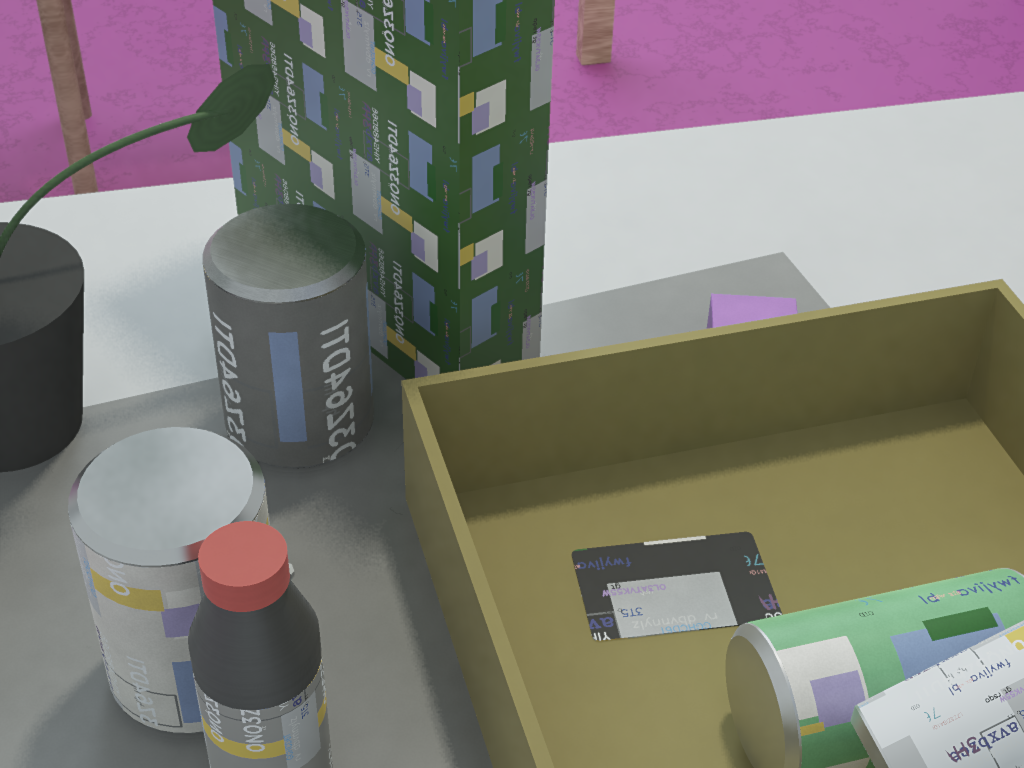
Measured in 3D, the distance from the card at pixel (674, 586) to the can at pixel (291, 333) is 20.6 cm.
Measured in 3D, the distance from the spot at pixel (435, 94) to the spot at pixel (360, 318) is 11.3 cm.
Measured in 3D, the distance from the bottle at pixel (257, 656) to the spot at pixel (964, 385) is 42.1 cm.
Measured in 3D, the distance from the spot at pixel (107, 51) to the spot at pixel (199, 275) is 162.3 cm.
